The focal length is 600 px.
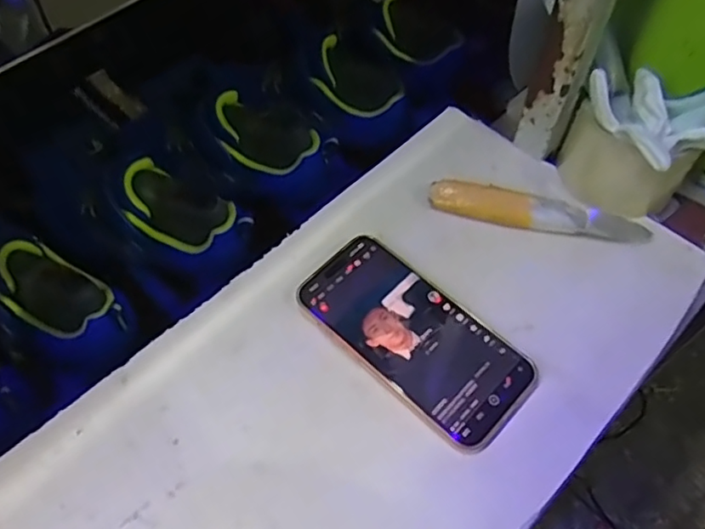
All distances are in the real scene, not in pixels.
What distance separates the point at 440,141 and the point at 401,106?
6.7 cm

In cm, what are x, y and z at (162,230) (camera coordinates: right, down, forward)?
(-15.6, -2.8, 48.6)

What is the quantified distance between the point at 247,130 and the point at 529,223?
0.825 feet

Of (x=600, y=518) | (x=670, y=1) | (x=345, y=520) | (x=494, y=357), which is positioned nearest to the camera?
(x=345, y=520)

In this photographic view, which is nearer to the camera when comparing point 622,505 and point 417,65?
point 417,65

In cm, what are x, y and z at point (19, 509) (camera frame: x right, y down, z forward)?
(-20.6, 15.2, 36.7)

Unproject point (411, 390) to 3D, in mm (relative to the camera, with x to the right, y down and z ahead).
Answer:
(39, 83, 392)

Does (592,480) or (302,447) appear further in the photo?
(592,480)

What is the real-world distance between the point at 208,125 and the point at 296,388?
24.8cm

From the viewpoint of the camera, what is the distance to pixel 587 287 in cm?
44.3

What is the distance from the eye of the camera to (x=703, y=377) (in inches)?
51.87

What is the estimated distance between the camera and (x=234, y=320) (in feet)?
1.409

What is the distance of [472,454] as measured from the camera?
0.380 metres

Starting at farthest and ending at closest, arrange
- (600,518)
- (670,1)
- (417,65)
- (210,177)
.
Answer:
(600,518)
(417,65)
(210,177)
(670,1)

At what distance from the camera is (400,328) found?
41.4 centimetres

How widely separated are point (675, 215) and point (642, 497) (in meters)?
0.858

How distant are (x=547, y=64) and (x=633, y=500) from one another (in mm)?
986

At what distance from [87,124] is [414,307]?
441mm

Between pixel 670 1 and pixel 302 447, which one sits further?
pixel 670 1

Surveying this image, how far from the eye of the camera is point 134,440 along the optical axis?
1.269 feet

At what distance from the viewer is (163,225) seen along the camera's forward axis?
0.485 m

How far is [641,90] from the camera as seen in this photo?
1.497 ft

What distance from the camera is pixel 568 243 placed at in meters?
0.456
